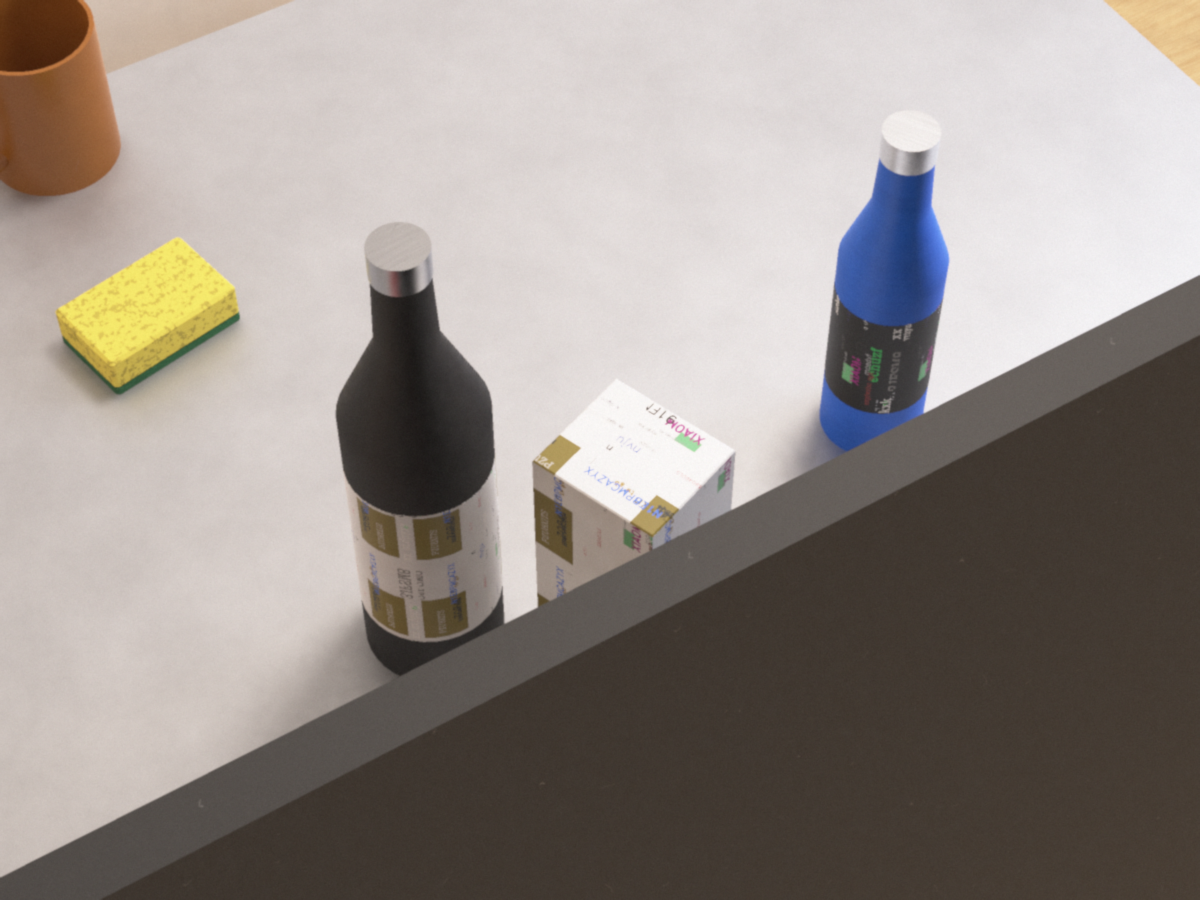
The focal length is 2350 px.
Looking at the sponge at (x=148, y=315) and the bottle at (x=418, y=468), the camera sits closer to the bottle.
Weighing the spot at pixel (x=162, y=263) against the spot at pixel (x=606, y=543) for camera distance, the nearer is the spot at pixel (x=606, y=543).
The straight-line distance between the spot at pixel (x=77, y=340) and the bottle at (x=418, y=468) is 0.36 meters.
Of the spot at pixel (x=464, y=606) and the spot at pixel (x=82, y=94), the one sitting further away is the spot at pixel (x=82, y=94).
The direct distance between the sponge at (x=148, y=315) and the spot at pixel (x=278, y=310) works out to 0.08 meters.
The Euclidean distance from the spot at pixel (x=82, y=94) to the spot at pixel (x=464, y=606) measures 0.45 meters.
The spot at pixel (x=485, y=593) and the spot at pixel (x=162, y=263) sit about 0.33 meters from each other.
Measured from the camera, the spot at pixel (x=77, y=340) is 1.38 meters away.
